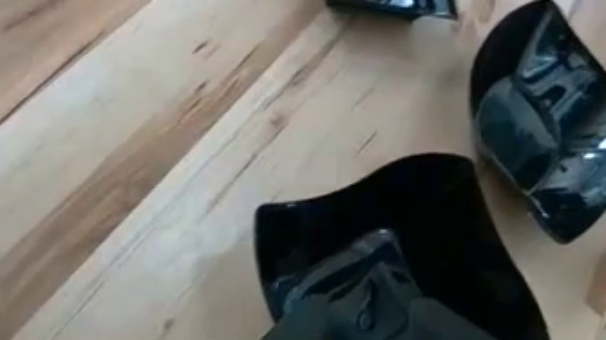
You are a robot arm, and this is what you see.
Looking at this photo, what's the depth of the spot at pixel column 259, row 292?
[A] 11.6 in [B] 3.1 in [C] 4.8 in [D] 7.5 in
[D]
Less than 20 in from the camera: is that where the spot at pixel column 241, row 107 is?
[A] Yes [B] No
[A]
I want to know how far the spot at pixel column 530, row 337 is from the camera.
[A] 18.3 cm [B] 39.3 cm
[A]
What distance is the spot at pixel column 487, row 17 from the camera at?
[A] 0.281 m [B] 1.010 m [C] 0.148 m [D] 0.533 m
[A]
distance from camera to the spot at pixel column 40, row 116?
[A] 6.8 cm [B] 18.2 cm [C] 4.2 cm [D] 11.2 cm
[B]
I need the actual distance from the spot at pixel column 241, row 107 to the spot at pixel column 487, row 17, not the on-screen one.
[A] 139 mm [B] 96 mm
[A]
